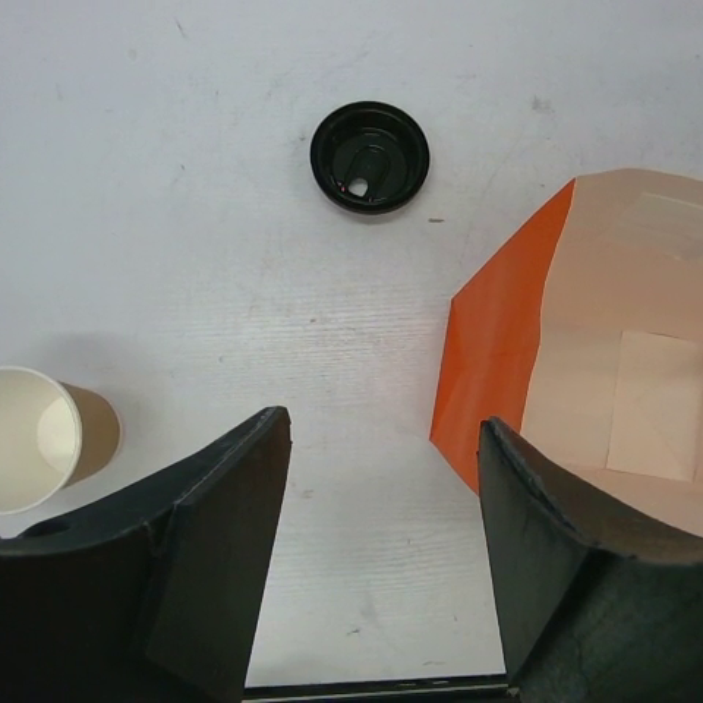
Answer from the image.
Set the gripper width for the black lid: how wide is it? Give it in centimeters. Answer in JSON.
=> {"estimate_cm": 8.8}
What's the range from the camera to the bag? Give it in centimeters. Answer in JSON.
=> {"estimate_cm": 45.2}
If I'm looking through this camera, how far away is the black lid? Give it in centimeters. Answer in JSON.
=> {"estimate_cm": 44.8}
